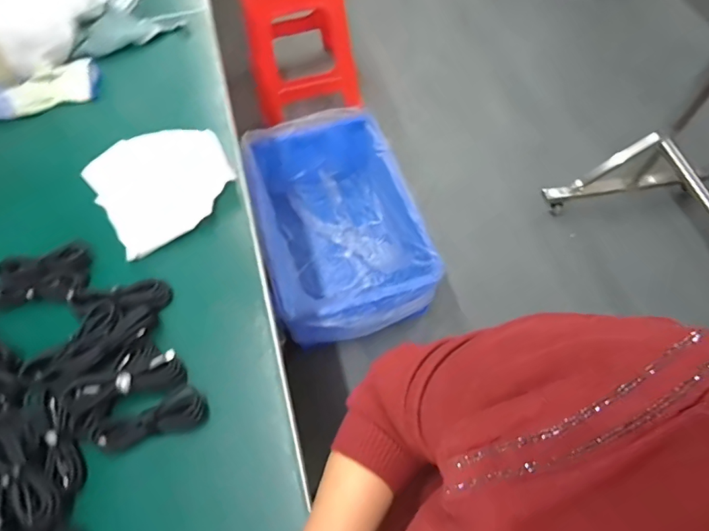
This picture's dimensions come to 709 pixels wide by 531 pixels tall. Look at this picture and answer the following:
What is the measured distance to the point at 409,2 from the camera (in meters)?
2.419

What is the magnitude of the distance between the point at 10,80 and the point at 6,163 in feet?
0.425

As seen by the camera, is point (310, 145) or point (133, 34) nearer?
point (133, 34)

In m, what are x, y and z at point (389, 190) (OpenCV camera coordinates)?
(0.100, -0.215, 1.253)

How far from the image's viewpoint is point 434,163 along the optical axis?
1.587m

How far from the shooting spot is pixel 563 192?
1417 mm

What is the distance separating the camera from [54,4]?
686mm

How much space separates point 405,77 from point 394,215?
72.4cm

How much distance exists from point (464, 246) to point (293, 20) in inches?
37.67

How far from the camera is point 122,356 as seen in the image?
1.555ft

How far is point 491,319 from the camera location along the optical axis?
1.582 metres

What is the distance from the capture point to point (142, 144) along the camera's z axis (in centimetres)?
58.5

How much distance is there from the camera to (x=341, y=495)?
13.85 inches

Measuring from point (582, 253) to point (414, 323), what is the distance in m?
0.621

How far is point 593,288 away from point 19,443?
1514 mm

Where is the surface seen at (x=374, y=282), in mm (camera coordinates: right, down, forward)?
(62, 52, 1354)

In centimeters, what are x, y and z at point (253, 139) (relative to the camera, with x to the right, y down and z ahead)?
(-30.1, -37.6, 131.8)

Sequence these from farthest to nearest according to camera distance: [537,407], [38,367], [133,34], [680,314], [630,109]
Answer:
[630,109]
[680,314]
[133,34]
[38,367]
[537,407]

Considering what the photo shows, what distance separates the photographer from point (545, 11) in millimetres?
2129

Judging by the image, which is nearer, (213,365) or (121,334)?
(121,334)

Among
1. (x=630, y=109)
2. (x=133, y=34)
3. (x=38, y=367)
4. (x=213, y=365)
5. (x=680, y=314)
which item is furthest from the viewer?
(x=630, y=109)

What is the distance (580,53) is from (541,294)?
54.35 inches

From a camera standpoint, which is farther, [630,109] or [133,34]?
[630,109]
